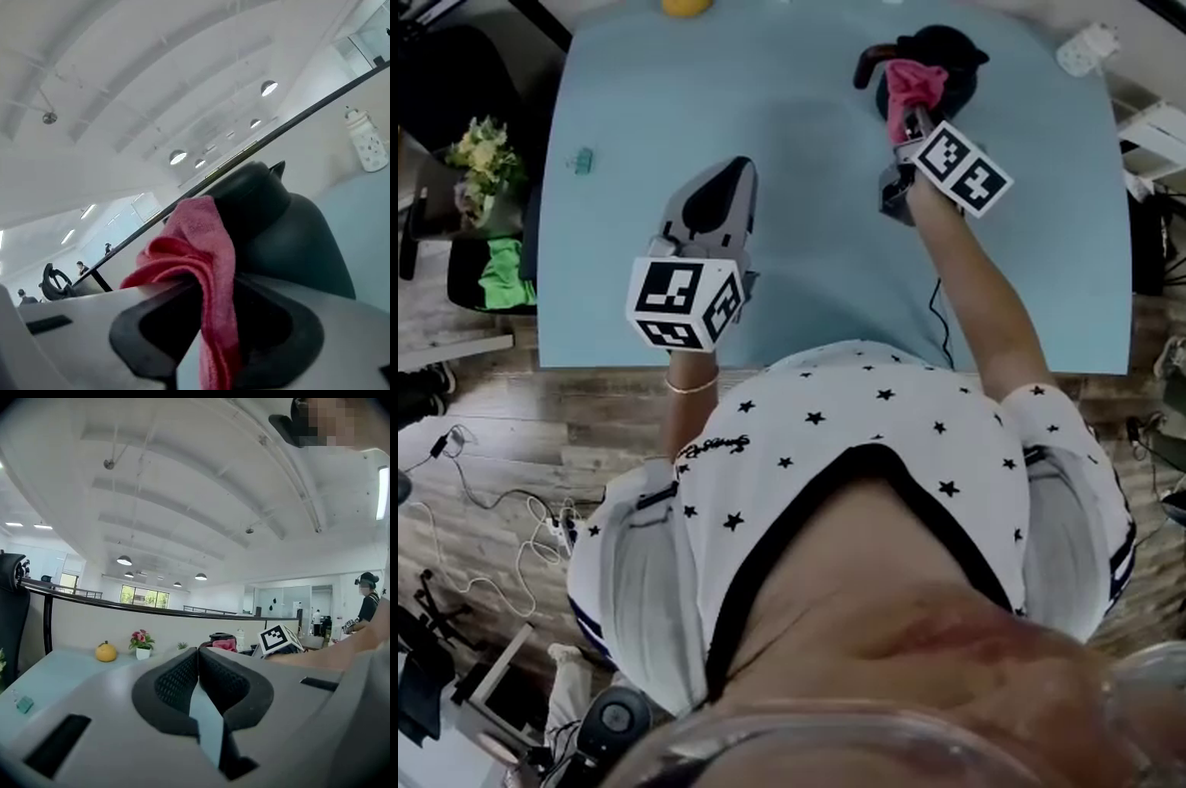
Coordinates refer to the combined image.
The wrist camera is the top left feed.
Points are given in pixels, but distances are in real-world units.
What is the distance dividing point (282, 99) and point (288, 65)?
151.4cm

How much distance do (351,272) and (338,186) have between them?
33.4cm

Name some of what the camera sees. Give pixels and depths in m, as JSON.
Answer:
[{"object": "pink cloth", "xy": [198, 253], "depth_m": 0.099}]

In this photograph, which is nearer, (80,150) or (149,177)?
(80,150)

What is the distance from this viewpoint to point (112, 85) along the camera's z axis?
252.9 cm

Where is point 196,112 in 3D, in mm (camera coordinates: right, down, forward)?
(11, -2541, 4551)

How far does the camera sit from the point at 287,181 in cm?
43.6

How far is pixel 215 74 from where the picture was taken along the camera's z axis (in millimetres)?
3479

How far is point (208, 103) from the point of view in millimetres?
4379

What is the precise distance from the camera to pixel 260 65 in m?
3.625

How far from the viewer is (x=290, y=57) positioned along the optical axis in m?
2.814

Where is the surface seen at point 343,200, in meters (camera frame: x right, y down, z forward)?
(0.383, 0.014, 0.300)

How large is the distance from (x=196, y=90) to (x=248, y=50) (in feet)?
5.841

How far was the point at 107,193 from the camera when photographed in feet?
11.129

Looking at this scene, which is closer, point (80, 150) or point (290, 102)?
point (80, 150)

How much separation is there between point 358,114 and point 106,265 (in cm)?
106.3

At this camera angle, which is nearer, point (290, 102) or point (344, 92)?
point (344, 92)

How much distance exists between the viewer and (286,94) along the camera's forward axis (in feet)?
13.394
